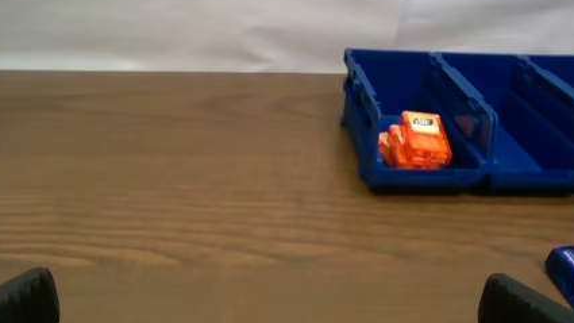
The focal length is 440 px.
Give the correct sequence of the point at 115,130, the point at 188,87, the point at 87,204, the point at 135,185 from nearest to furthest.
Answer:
the point at 87,204 → the point at 135,185 → the point at 115,130 → the point at 188,87

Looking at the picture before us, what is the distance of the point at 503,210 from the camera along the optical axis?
40.0 cm

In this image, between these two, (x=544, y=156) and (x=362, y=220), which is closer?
(x=362, y=220)

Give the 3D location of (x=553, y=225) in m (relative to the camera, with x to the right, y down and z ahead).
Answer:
(0.225, 0.053, 0.387)

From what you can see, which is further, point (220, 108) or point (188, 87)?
point (188, 87)

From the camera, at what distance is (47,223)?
1.131 ft

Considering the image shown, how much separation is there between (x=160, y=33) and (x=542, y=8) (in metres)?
0.51

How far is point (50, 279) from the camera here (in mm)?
98

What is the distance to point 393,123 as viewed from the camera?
45.1 centimetres

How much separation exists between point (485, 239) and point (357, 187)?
0.11 m

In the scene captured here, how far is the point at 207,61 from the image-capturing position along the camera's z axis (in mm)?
596

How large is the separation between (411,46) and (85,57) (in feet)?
1.47

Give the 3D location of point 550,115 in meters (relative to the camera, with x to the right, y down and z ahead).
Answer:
(0.259, -0.046, 0.444)

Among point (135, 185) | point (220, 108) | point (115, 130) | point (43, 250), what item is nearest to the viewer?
point (43, 250)

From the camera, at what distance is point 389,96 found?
512 millimetres

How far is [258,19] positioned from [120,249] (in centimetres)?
35.9

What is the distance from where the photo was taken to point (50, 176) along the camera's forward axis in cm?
39.4

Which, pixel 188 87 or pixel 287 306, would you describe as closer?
pixel 287 306

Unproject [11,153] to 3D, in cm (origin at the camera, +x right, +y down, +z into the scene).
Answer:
(-27.7, -0.8, 42.1)

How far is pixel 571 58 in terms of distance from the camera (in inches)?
19.73

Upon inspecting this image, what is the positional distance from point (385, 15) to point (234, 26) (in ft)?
0.66

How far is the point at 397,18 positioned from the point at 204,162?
0.33 meters

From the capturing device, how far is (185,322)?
0.28m
